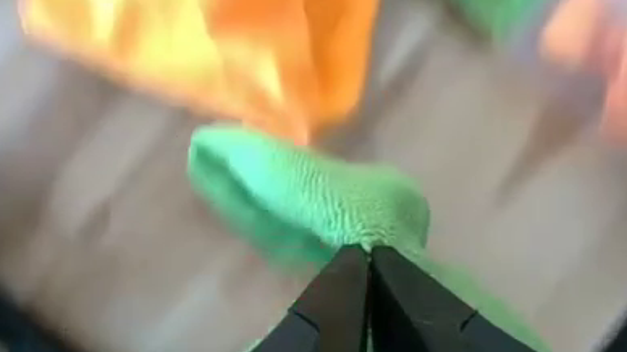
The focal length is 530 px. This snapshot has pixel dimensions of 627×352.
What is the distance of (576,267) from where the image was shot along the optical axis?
352 mm

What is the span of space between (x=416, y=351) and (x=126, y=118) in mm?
300

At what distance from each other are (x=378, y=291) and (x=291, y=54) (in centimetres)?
23.8

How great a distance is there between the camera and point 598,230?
13.89 inches

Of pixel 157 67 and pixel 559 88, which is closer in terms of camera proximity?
pixel 157 67

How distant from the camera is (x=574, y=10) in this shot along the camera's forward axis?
0.327 metres

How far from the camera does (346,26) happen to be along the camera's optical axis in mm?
328

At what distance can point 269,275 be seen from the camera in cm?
34.0

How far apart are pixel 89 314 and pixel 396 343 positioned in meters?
0.303

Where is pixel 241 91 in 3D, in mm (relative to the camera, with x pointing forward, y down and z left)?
(309, -50, 42)

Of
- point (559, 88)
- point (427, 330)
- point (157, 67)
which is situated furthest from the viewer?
point (559, 88)

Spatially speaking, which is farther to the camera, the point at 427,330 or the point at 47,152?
the point at 47,152

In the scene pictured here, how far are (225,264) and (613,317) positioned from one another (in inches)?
10.54

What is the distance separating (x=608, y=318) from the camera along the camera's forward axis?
13.93 inches

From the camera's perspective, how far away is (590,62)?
1.067 ft

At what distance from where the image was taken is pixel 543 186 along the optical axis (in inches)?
13.78

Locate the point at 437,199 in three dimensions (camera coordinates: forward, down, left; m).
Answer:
(0.345, 0.016, -0.082)

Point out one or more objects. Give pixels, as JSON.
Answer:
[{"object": "green towel", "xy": [359, 217]}]
